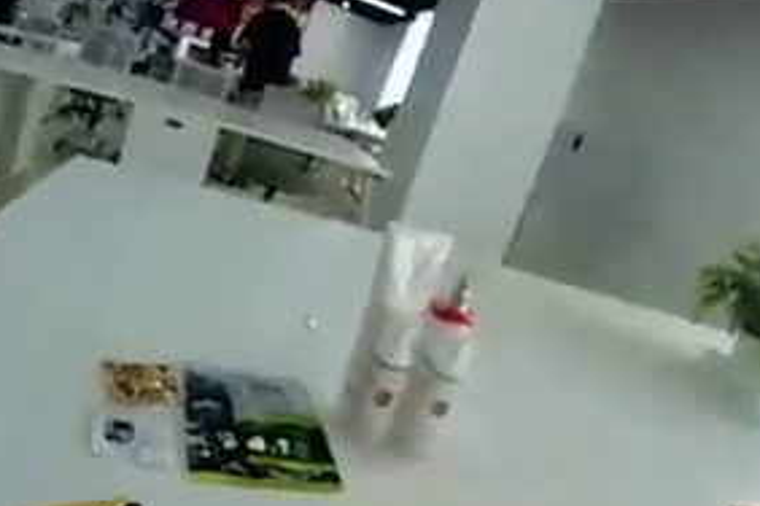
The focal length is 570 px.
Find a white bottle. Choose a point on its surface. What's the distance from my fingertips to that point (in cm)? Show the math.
Where the fingertips would meet: at (424, 476), depth ≈ 12.4 cm
White bottle: at (448, 321), depth ≈ 48.9 cm
Ahead = object depth - fingertip depth = 48.9 - 12.4 = 36.5 cm
Right of the fingertips ≈ 1.4 cm
Down from the fingertips ≈ 0.6 cm
Straight-line distance = sqrt(ahead^2 + right^2 + down^2) = sqrt(36.5^2 + 1.4^2 + 0.6^2) = 36.5 cm
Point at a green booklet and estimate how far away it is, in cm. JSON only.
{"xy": [257, 434], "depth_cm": 43.0}
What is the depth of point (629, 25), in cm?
352.3
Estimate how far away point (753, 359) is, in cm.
99.0
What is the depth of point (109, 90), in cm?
217.1
